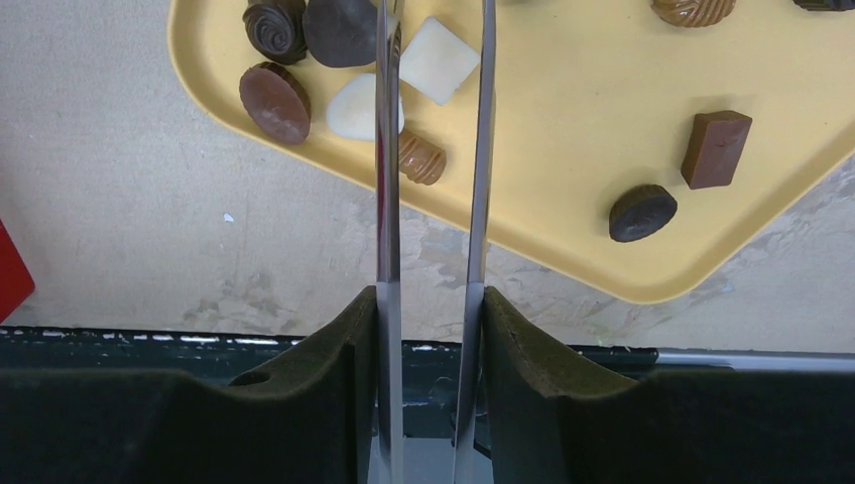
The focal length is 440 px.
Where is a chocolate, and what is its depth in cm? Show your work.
Pixel: (720, 133)
Edges: (705, 187), (725, 111)
Apparent size = √((725 - 705)² + (187 - 111)²) = 79 px
Real size ≈ 3.7 cm
Distance from the camera = focal length · real size / apparent size = 440 · 3.7 / 79 = 20.6 cm
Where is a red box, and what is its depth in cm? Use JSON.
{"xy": [16, 281], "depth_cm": 25.6}
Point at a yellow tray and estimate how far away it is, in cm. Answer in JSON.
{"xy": [610, 76], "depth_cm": 20.2}
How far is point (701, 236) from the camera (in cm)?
26.0
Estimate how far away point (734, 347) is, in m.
0.330
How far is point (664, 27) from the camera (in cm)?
19.0
